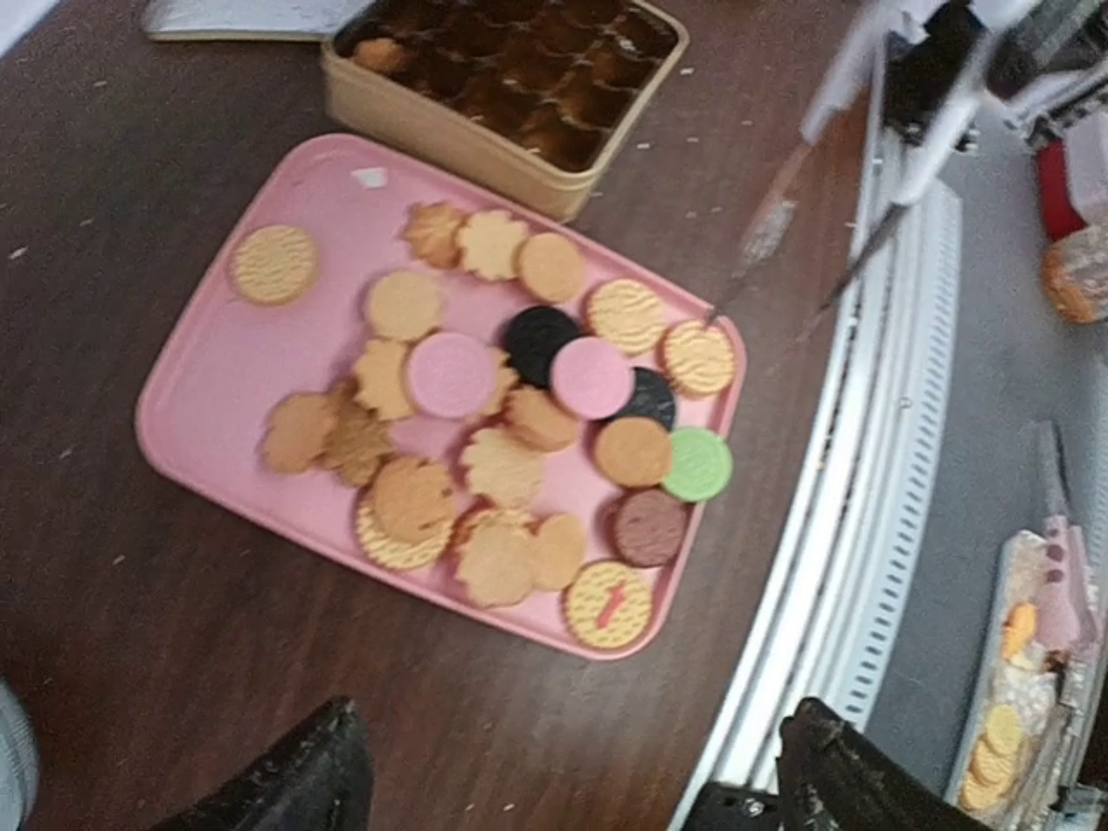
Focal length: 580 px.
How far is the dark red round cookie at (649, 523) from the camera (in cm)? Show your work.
Physical size ≈ 4.1 cm
Edge pixels: (649, 490), (649, 566)
Size in the image = 566 - 490 = 76 px
Distance from the camera = focal length · physical size / size in the image = 580 · 4.1 / 76 = 31.3 cm
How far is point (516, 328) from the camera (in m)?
0.313
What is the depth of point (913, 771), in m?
0.355
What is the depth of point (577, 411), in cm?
30.8
